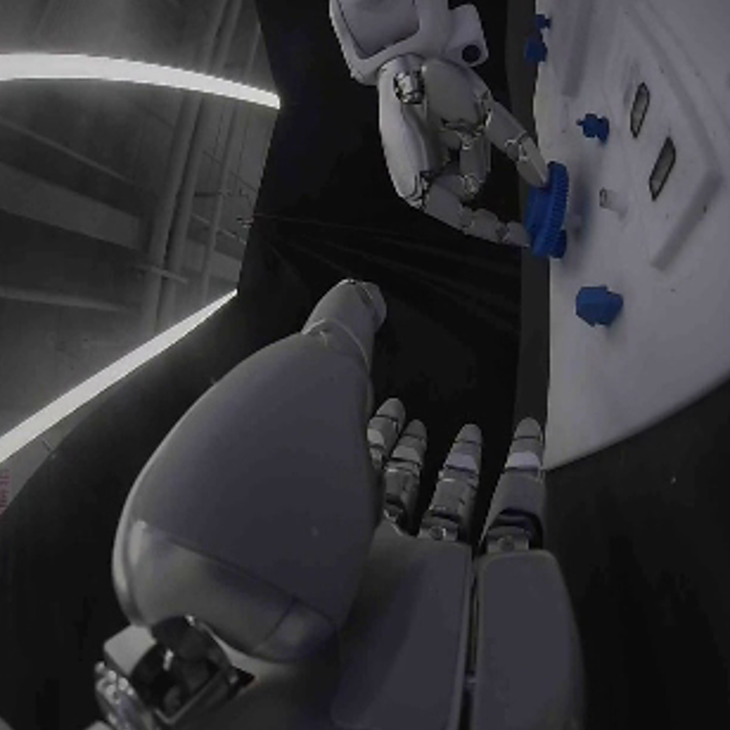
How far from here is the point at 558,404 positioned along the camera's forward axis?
0.22 meters

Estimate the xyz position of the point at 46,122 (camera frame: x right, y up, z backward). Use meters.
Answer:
(-1.919, 1.172, -1.077)

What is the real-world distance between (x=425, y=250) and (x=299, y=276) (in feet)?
1.63

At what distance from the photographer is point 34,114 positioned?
38.94 inches

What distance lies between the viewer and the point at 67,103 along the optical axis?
3.815ft

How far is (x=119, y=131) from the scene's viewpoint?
159.0cm

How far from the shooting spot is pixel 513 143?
0.681ft

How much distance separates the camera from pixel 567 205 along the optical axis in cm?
23.7

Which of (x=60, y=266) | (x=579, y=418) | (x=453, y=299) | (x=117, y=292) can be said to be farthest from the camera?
(x=117, y=292)

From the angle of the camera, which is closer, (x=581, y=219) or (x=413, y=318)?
(x=581, y=219)

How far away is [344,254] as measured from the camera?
1226 mm

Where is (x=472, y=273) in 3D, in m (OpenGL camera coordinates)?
(0.378, 0.243, -1.078)

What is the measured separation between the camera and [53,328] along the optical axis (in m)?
1.58

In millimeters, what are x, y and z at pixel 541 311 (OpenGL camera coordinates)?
(181, 39, -306)

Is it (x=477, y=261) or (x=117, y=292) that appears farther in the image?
(x=117, y=292)

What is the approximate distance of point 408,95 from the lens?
0.637ft

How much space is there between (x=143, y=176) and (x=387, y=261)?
208.6 centimetres

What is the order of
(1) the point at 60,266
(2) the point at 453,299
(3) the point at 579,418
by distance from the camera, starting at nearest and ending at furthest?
(3) the point at 579,418
(2) the point at 453,299
(1) the point at 60,266

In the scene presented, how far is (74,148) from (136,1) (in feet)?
3.71

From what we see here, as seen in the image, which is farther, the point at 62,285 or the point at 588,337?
the point at 62,285

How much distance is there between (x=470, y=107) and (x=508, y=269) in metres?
0.96

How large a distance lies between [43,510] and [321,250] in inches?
47.50

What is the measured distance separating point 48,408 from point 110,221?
1.22 meters
